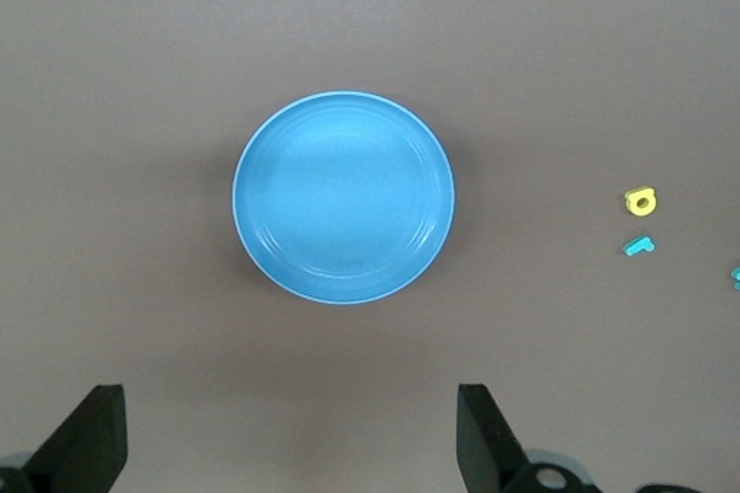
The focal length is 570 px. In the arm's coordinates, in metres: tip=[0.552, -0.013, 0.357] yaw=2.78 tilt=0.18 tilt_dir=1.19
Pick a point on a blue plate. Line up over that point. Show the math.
Blue plate: at (345, 178)
Where the gripper would land: (317, 145)
Error right in the image: about 0.024 m
Error up in the image: about -0.030 m
Image right, in the arm's axes = (cos(yaw), sin(yaw)) = (cos(2.78), sin(2.78)) = (-0.935, 0.354)
Image up, in the arm's axes = (-sin(yaw), cos(yaw)) = (-0.354, -0.935)
Move = error right * image right + error up * image up = 0.024 * (-0.935, 0.354) + (-0.030) * (-0.354, -0.935) = (-0.012, 0.037) m
New position = tip + move = (0.552, -0.013) + (-0.012, 0.037) = (0.540, 0.024) m
Distance to move = sqrt((-0.012)^2 + 0.037^2) = 0.039 m
Lined up to begin with (within 0.02 m)? 0.039 >= 0.02, so no
